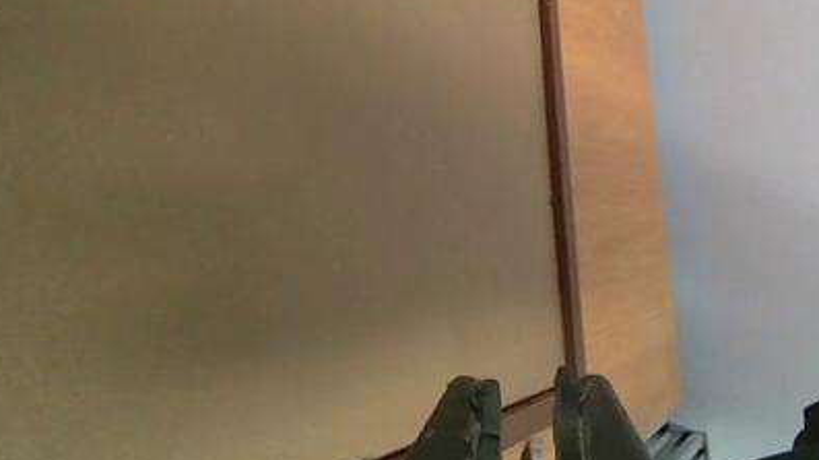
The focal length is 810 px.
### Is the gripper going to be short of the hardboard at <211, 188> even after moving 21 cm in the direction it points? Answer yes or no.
No

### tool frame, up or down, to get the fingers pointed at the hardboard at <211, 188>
Down

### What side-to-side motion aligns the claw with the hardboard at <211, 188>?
98 mm to the left

